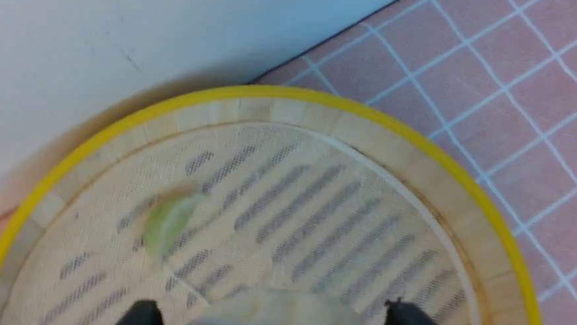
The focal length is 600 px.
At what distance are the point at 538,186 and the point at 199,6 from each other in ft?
0.780

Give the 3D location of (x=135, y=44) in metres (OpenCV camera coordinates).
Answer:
(-0.065, -0.050, 0.256)

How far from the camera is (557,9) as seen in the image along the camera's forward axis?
42.5 centimetres

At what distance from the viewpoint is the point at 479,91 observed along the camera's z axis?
39.3 centimetres

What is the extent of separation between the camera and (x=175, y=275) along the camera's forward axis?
0.291 m

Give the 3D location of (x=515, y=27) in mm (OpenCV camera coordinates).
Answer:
(151, -90, 415)

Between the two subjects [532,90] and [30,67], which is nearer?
[30,67]

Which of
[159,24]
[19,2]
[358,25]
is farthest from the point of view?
[358,25]

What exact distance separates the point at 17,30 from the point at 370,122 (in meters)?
0.168

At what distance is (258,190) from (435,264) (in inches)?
4.02

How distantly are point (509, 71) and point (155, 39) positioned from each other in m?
0.245

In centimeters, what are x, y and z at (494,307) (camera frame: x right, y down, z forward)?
(10.2, 7.2, 30.0)

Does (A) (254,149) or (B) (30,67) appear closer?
(B) (30,67)

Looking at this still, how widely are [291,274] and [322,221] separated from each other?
0.109ft

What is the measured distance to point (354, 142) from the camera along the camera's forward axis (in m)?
0.327

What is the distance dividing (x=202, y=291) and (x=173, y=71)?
0.363 ft

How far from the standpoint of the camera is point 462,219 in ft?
1.010

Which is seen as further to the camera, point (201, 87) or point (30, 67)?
point (201, 87)

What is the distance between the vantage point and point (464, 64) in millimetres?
398

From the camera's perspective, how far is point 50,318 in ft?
0.898

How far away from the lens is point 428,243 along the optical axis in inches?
12.70

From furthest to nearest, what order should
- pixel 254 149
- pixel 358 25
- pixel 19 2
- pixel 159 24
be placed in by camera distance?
1. pixel 358 25
2. pixel 254 149
3. pixel 159 24
4. pixel 19 2

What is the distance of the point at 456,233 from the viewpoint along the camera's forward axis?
31.8 cm
